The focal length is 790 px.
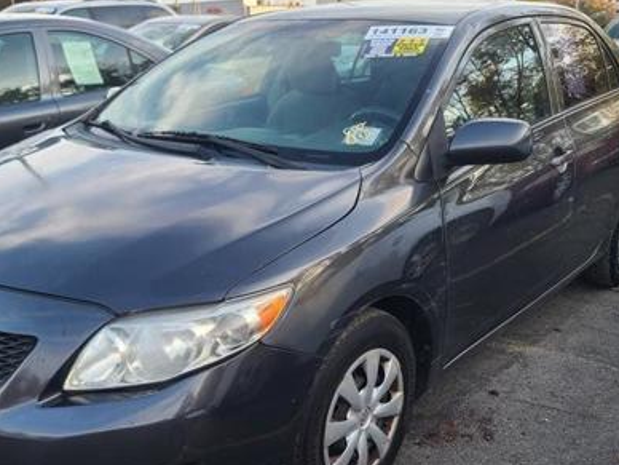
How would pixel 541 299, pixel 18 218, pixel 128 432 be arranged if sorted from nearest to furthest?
pixel 128 432 < pixel 18 218 < pixel 541 299

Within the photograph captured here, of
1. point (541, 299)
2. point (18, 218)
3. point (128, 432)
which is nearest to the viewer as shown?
point (128, 432)

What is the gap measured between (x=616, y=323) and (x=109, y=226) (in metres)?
3.14

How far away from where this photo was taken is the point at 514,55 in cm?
370

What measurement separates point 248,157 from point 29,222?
2.77 ft

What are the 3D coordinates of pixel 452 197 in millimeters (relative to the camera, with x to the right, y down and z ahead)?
(529, -128, 3020)

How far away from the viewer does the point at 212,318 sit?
84.9 inches

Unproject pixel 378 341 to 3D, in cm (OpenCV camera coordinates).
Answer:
(23, 36, 263)

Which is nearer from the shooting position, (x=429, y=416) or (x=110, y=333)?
(x=110, y=333)

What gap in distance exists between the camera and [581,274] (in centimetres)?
473

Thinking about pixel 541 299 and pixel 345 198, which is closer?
pixel 345 198

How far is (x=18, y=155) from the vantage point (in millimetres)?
3291

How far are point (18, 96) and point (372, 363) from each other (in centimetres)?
354

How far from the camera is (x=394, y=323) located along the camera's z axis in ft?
8.91

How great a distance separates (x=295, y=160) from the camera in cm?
292

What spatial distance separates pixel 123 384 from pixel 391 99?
1578mm

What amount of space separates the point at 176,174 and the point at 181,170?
0.05m

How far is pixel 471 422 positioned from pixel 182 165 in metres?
1.64

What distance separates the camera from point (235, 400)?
2.14m

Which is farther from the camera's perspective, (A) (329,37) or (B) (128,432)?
(A) (329,37)

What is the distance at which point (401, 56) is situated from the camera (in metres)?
3.27

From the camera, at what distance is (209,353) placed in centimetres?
213

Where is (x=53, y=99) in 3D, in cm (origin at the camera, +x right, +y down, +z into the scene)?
(-172, -89, 528)
